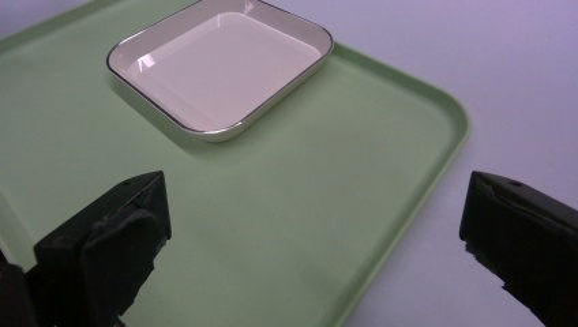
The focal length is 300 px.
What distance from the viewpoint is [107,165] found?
0.206 metres

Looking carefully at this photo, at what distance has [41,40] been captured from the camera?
0.295m

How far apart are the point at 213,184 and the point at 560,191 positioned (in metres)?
0.220

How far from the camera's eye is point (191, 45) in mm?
280

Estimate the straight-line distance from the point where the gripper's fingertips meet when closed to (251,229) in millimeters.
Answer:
77

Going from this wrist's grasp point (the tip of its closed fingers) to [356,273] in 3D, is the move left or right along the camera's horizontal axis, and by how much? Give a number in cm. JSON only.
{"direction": "right", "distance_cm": 2.8}

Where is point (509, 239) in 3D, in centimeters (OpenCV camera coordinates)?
(5.3, 1.8, 7.1)

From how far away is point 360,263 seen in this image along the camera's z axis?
16.1 cm

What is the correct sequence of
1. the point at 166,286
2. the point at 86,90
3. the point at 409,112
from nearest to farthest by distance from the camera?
1. the point at 166,286
2. the point at 409,112
3. the point at 86,90

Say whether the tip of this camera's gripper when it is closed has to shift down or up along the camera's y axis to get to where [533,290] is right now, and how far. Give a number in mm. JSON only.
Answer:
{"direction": "down", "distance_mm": 22}

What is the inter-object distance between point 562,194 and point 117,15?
0.420 meters

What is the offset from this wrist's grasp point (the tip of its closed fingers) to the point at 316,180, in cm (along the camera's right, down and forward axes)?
(1.0, 0.5, 8.0)

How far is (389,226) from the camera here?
0.173 meters

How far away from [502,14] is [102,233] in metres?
0.387

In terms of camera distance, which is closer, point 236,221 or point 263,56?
point 236,221

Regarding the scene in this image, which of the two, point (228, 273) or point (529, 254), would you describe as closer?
point (529, 254)

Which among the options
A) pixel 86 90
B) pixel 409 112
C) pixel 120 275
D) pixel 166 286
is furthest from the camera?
pixel 86 90

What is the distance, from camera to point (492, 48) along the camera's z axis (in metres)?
0.267

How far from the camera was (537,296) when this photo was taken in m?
0.065

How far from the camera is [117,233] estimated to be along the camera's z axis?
0.065 metres

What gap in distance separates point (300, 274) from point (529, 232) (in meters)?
0.114

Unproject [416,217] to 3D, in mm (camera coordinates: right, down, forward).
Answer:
(77, 32, 177)

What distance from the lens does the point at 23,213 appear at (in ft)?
0.616

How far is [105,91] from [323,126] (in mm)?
187

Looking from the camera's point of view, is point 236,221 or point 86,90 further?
point 86,90

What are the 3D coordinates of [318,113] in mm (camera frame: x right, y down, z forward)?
(23, -37, 225)

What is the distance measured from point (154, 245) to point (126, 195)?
0.63 inches
